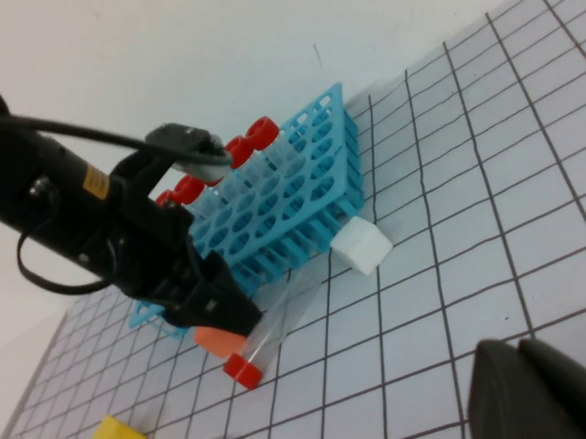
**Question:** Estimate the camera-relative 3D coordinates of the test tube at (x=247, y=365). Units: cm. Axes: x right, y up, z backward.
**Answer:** -2.9, -10.5, -41.8

